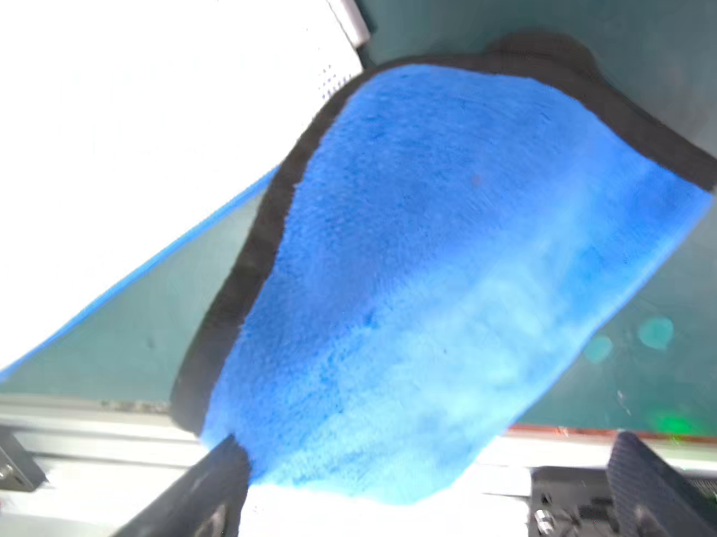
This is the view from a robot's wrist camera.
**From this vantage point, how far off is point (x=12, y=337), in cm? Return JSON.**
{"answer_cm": 29.5}

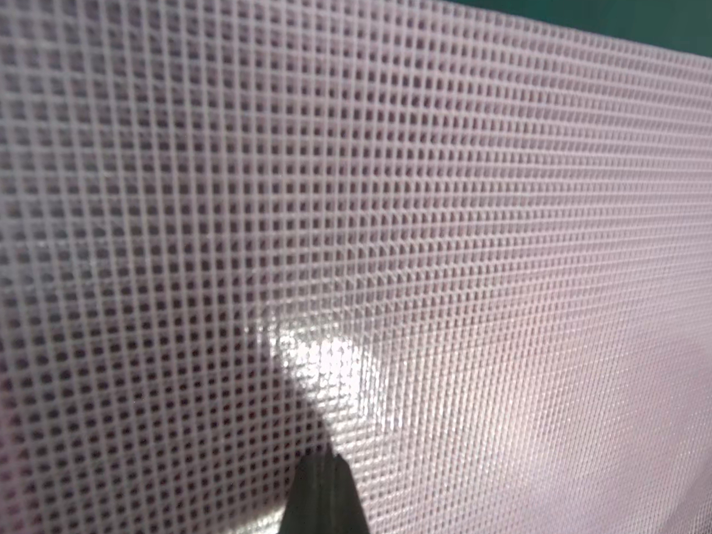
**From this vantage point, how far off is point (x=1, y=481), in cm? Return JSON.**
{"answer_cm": 6.3}

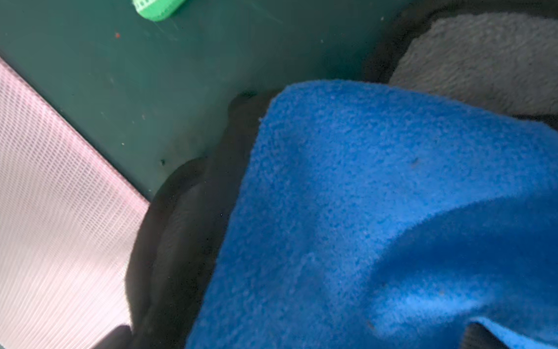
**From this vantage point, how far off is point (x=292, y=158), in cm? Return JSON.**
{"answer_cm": 9.4}

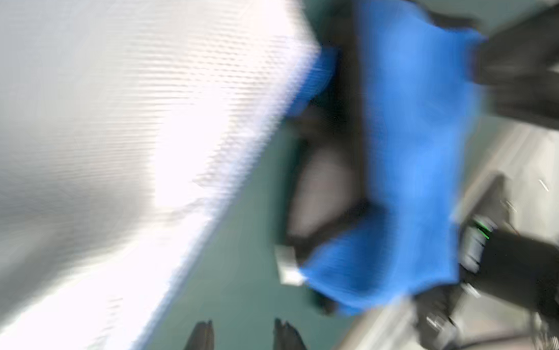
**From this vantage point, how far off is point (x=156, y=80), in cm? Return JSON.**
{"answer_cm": 11.3}

